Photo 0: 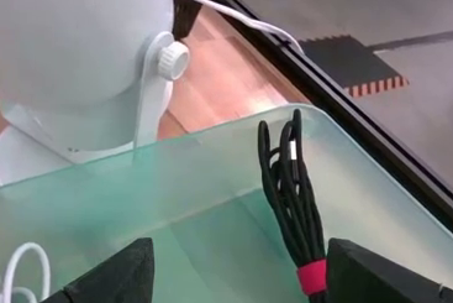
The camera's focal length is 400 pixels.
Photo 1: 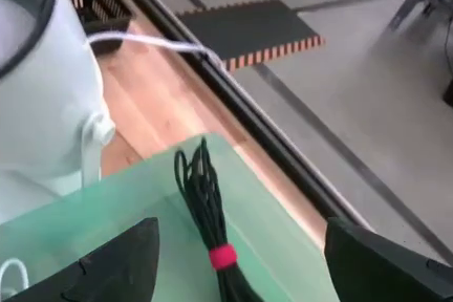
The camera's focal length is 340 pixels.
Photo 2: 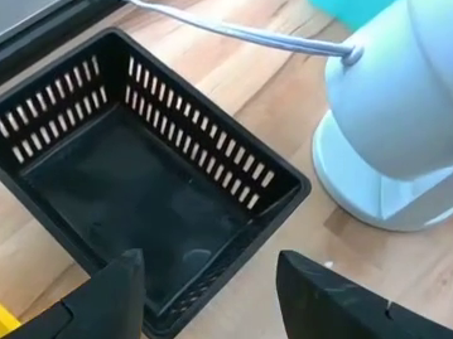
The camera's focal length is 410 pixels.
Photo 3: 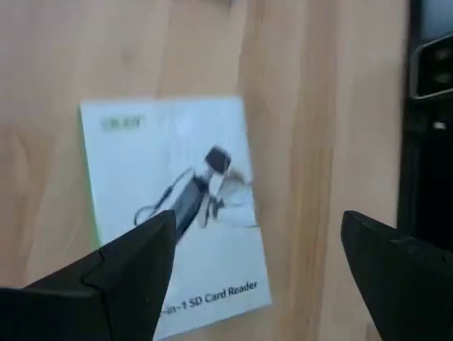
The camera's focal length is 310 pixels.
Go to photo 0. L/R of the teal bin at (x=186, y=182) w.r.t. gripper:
left
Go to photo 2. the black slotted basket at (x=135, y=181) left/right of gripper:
left
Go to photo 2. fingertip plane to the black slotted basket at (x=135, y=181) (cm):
16
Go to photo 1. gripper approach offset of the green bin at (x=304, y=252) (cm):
19
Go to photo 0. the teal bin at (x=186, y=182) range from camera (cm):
25
